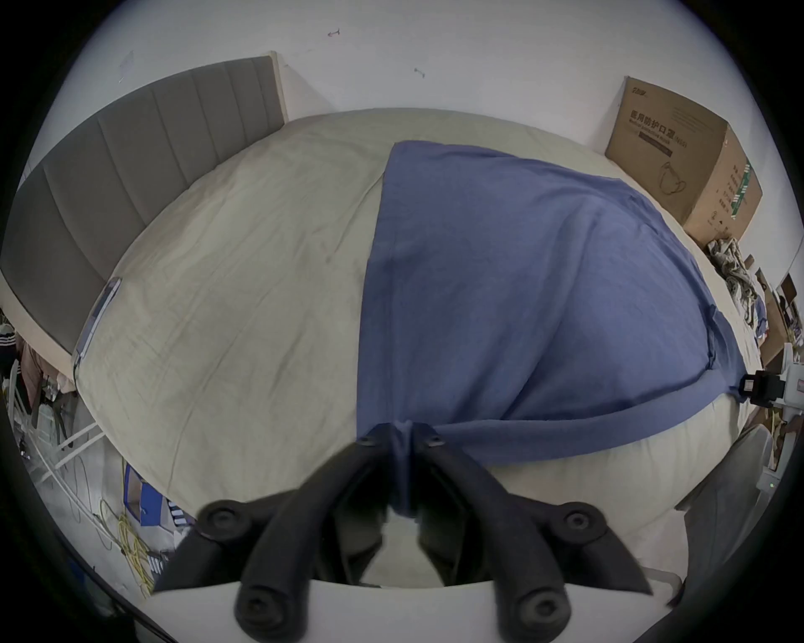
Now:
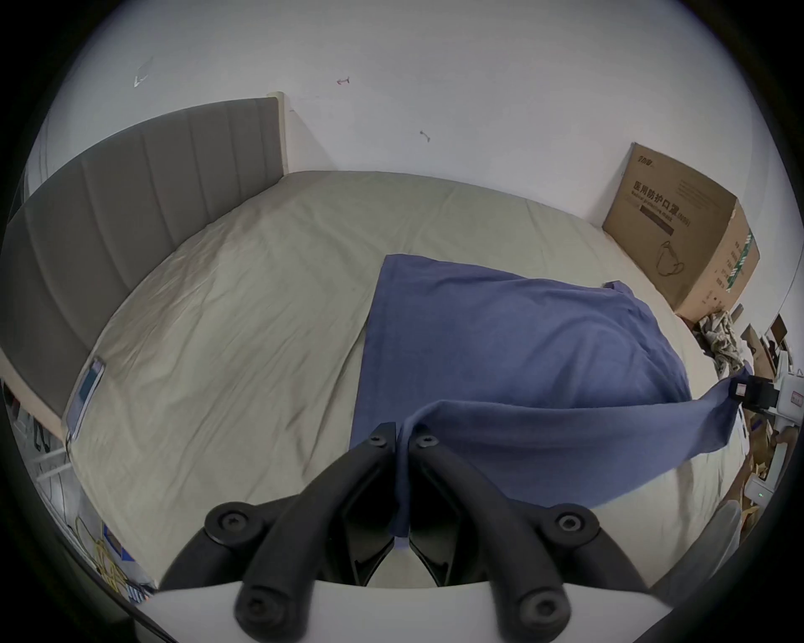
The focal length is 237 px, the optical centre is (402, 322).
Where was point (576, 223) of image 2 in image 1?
[578, 147]
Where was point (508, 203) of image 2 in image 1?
[507, 124]
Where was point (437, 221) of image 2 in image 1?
[439, 129]
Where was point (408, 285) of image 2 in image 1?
[418, 157]
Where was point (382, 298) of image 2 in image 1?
[395, 164]
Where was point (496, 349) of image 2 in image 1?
[505, 191]
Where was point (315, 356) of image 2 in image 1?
[337, 197]
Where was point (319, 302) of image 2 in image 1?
[337, 172]
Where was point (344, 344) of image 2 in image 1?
[364, 188]
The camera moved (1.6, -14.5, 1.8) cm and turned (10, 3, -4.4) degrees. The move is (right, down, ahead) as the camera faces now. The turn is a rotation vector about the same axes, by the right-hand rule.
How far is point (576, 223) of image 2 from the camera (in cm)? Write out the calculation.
Same point in image 1: (578, 147)
Lens distortion: too large to triangulate
Depth by eye ~ 74.3 cm
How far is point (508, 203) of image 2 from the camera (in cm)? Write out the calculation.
Same point in image 1: (507, 124)
Lens distortion: too large to triangulate
Depth by eye ~ 71.6 cm
